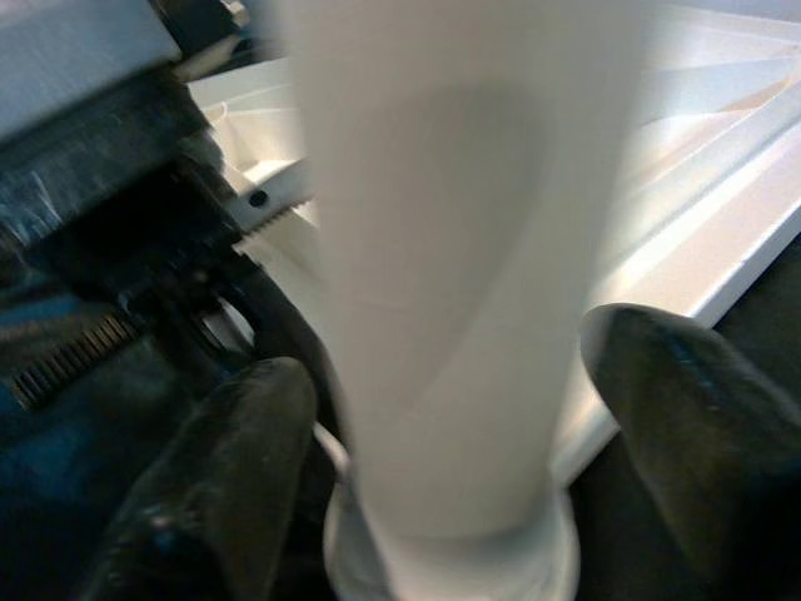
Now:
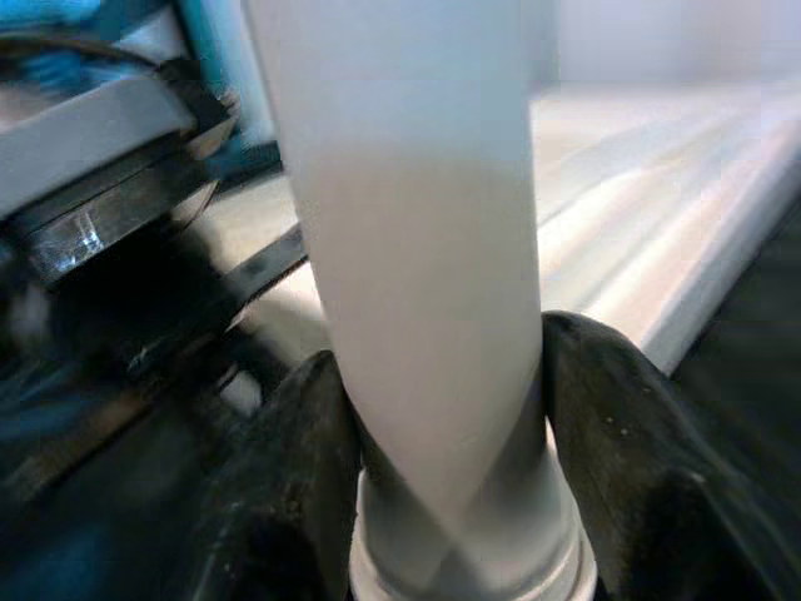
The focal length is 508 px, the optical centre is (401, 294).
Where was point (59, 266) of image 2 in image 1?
moved
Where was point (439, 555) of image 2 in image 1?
out of view
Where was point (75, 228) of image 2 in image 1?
moved
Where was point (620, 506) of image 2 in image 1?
on the gripper
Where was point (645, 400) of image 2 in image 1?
on the gripper
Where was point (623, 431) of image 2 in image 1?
on the gripper
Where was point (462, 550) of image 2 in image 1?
out of view
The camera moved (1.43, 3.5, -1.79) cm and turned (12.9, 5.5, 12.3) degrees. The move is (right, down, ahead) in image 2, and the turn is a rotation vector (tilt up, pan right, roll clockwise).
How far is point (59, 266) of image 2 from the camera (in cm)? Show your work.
Same point in image 1: it moved, so can't triangulate
Depth by eye ≈ 9.1 cm
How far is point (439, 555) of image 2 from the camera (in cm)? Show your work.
Same point in image 1: out of view, so can't triangulate
Depth by eye ≈ 8.3 cm
